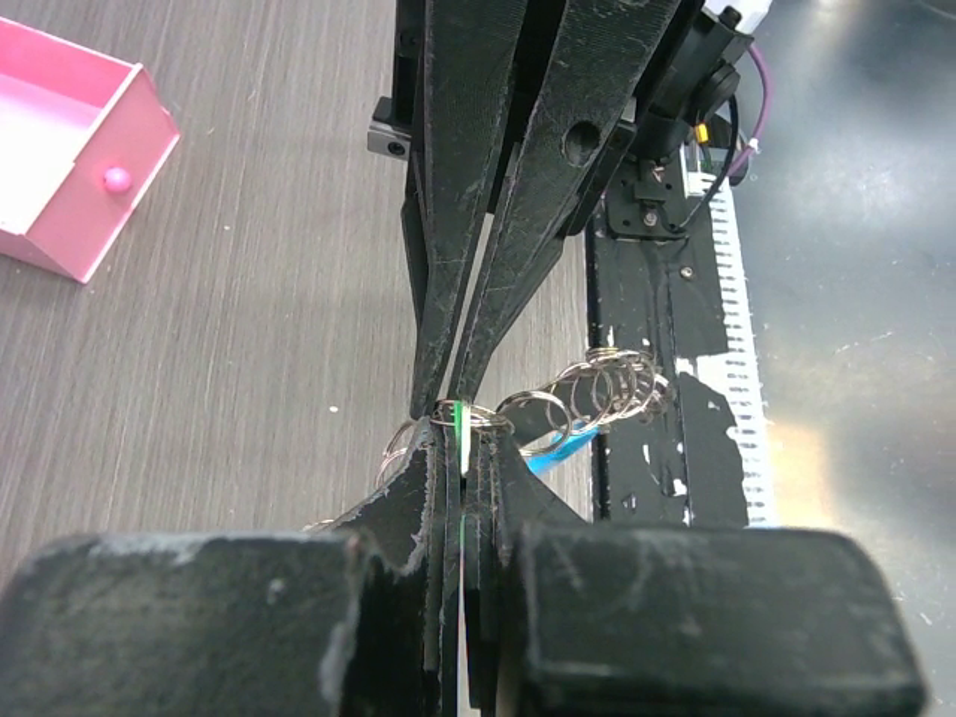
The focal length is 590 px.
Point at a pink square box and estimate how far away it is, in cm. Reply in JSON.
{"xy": [75, 96], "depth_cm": 47.3}
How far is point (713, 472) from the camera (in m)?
0.434
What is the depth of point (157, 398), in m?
0.414
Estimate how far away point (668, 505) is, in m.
0.423
